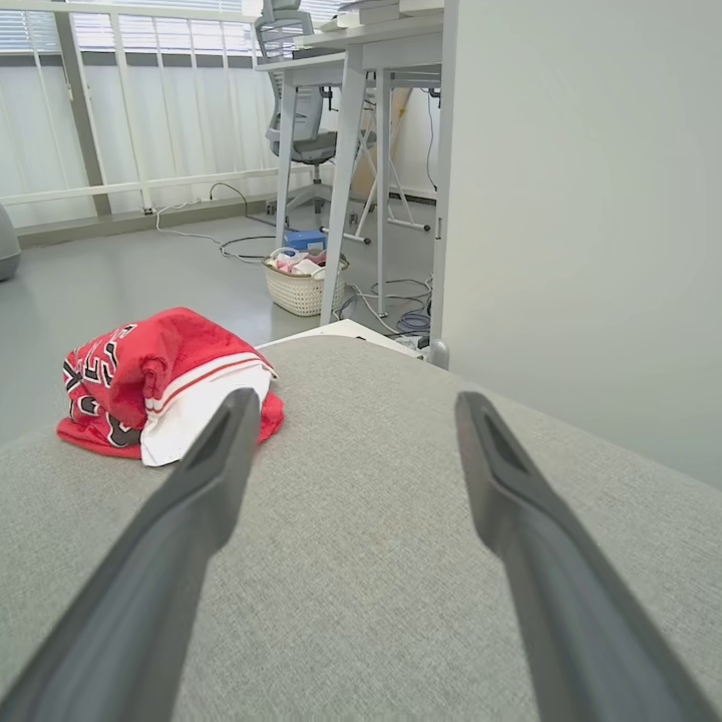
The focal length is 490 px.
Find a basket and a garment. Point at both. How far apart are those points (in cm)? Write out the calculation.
Basket: at (294, 289), depth ≈ 156.4 cm
Garment: at (155, 372), depth ≈ 36.9 cm
Difference across the image ≈ 23.1 cm
Depth difference = 156.4 - 36.9 = 119.5 cm
Straight-line distance = sqrt(difference across the image^2 + depth difference^2) = sqrt(23.1^2 + 119.5^2) = 121.7 cm
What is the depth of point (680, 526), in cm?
32.1
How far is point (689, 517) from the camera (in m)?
0.331
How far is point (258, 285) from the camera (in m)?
1.898
